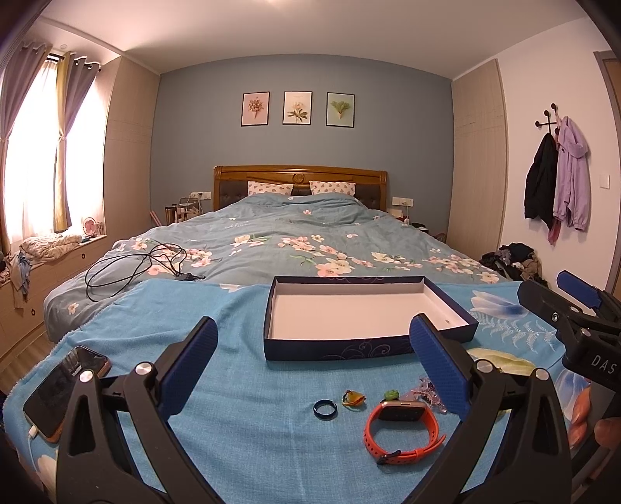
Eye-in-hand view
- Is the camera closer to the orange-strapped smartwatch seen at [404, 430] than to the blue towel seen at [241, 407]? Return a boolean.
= true
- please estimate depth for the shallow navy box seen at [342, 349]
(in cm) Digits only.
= 26
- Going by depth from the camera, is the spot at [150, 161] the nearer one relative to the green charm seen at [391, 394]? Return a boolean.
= false
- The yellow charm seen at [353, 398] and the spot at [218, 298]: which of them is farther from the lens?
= spot at [218, 298]
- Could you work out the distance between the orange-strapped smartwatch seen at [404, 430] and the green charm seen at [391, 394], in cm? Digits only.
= 4
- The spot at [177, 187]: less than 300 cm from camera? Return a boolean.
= true
